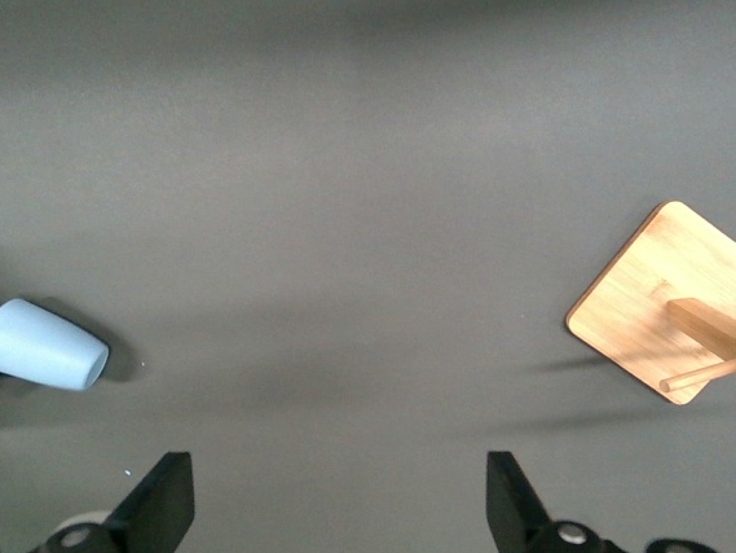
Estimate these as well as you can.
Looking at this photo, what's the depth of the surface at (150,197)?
about 0.533 metres
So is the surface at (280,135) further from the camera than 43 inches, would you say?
no
